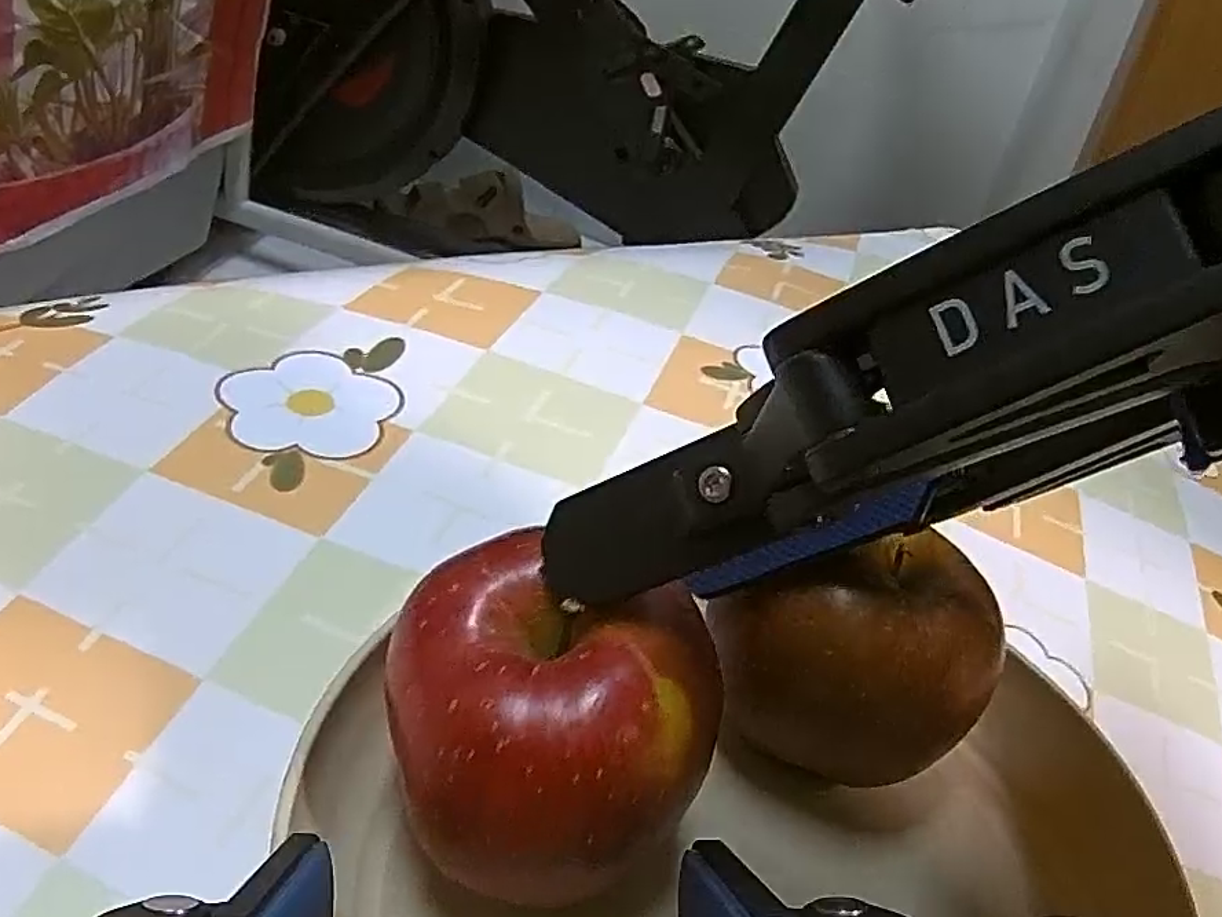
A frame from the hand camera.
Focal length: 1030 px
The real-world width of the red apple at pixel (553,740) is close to 50mm.
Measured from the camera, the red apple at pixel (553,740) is 139mm away.
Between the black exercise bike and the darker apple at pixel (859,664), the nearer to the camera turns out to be the darker apple.
